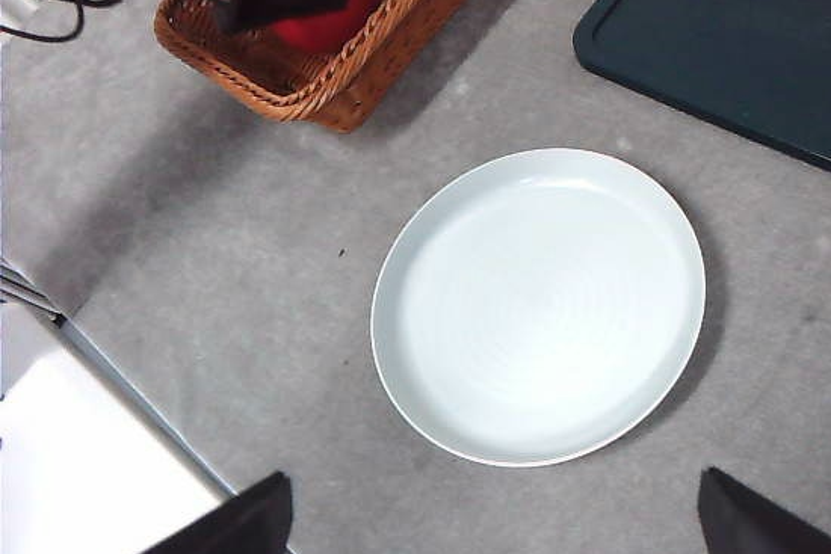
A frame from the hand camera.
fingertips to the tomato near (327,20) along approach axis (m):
0.39
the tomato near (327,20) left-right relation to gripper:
left
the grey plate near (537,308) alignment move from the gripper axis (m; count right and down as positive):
0.02, 0.06
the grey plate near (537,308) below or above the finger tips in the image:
above
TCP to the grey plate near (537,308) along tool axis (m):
0.25
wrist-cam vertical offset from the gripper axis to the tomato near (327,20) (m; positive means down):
-0.10
